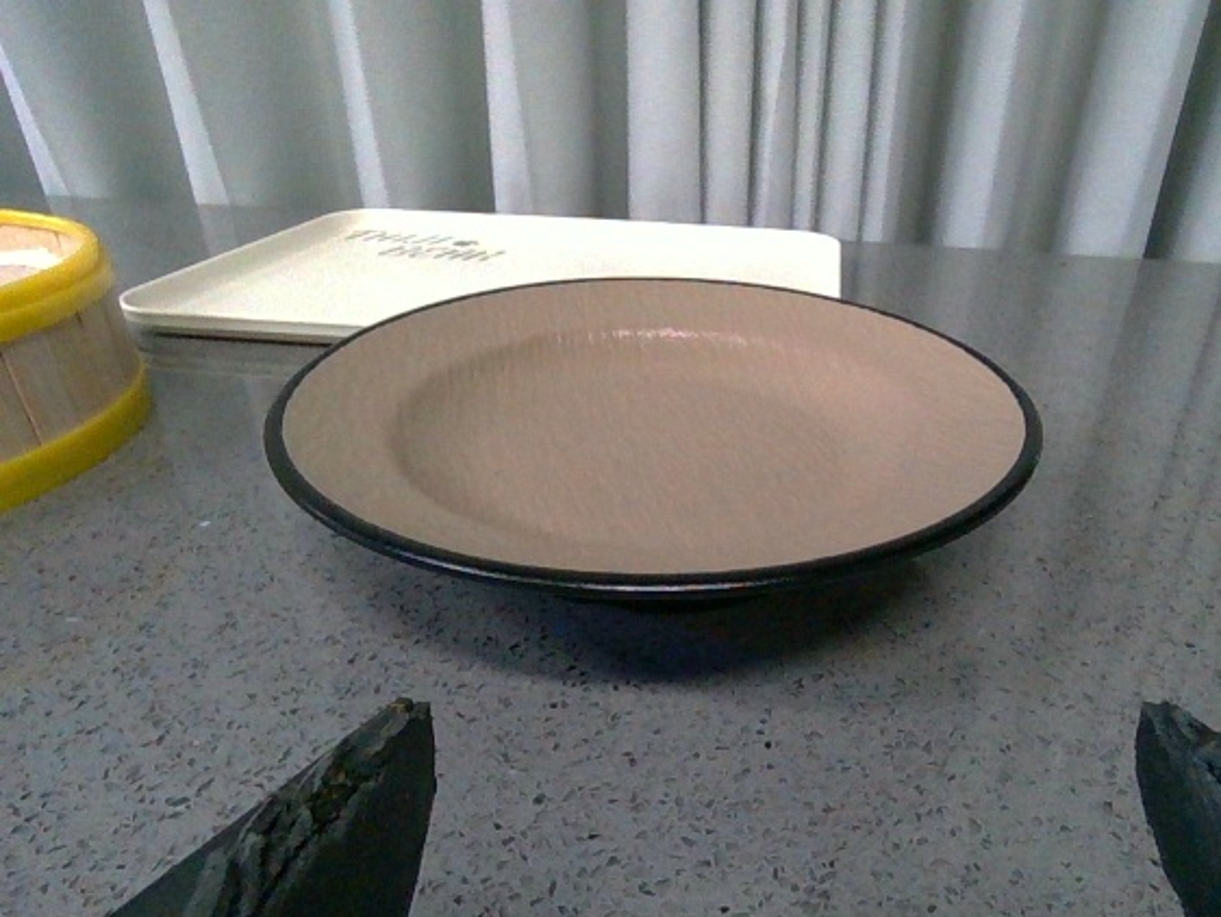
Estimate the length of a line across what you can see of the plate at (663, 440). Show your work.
Real size: about 20.5 cm
Edges: (266, 438), (1039, 438)
Size in the image = 1039 - 266 = 773 px
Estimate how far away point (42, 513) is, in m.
0.289
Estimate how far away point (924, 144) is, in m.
0.651
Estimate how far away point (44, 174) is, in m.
0.768
